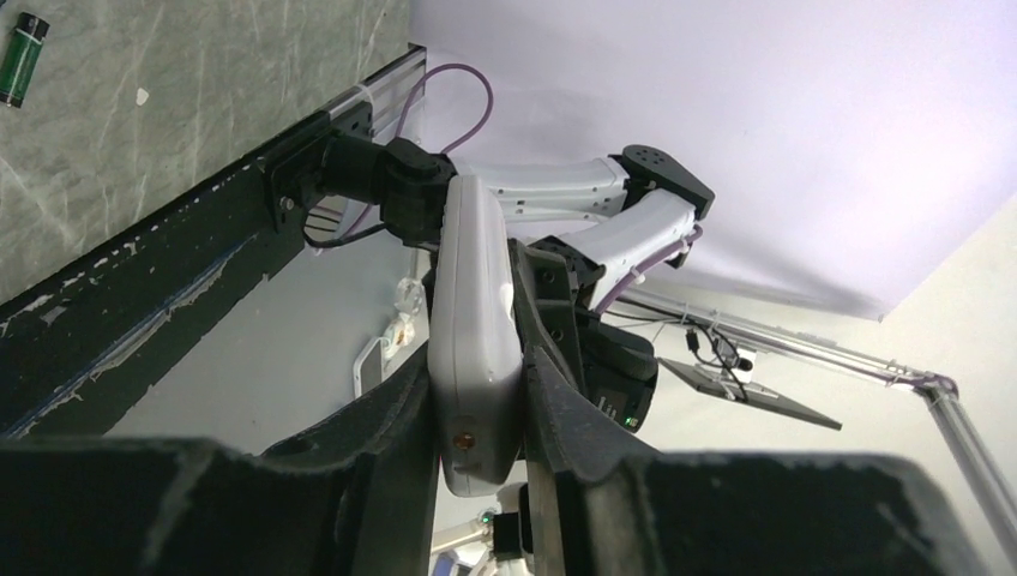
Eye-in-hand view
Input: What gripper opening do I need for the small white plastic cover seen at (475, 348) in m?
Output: 0.020 meters or so.
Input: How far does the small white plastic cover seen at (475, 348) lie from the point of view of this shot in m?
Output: I'd say 0.111 meters.
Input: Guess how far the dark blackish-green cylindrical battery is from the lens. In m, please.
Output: The dark blackish-green cylindrical battery sits about 0.237 meters away.
